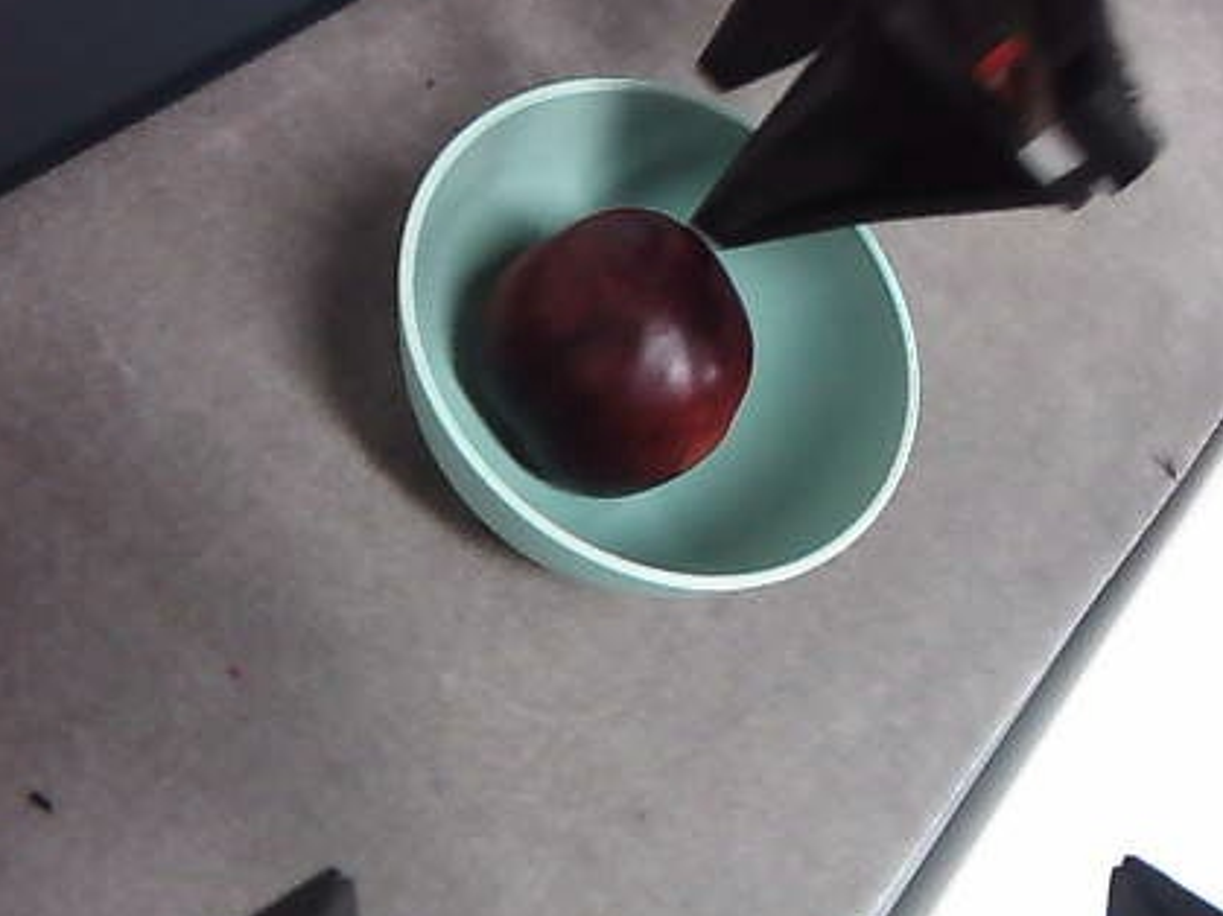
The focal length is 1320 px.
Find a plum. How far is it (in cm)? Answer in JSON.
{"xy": [620, 351], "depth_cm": 28.0}
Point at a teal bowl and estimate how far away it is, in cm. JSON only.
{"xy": [818, 439], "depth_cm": 32.7}
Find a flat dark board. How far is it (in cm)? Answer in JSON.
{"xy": [18, 30], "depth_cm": 29.6}
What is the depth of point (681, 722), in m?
0.322
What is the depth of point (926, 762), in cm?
34.8
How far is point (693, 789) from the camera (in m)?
0.318
